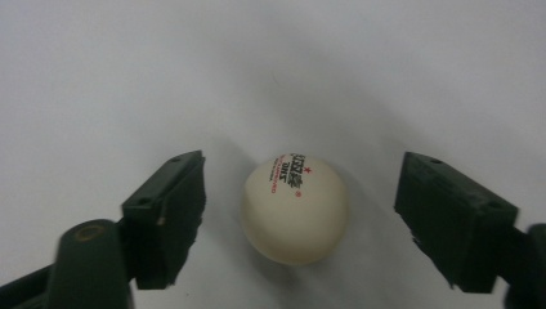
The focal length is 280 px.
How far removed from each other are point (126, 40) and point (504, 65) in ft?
0.64

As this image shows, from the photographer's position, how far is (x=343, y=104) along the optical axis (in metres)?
0.14

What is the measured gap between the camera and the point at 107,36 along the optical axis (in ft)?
0.46

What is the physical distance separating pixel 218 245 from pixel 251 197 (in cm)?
4.1

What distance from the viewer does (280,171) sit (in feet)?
0.30

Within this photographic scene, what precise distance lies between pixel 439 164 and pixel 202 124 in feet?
0.32

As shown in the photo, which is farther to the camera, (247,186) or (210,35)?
(210,35)

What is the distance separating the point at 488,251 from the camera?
0.205 feet

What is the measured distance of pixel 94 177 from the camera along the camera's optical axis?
12.8 cm

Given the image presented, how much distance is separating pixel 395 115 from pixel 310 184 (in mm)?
73

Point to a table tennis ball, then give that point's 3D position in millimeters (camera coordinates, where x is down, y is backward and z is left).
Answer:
[295,209], at (17, -88, -7)

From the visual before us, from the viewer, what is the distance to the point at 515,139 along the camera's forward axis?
0.443 ft

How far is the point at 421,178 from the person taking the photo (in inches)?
3.18

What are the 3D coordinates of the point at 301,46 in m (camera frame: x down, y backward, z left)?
(-0.055, -0.143, -0.015)

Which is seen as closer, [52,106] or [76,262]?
[76,262]

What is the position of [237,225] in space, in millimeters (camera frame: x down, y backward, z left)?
(32, -125, 16)

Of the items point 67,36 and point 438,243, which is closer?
point 438,243

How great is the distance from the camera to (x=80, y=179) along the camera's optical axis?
12.7 cm
